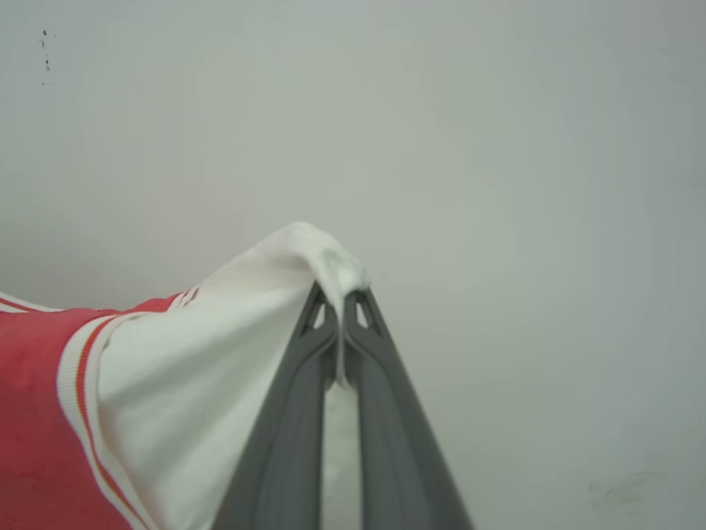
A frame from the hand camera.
how much farther the point at (500, 512) is than the point at (254, 188)	3.8 inches
the point at (164, 210) distance from viewpoint	14.2 inches
Euclidean distance the point at (562, 70) to the point at (164, 210)	15.5 inches
the point at (562, 70) distance from viewpoint	12.1 inches
sensor-to-point at (476, 21) distance	12.2 inches
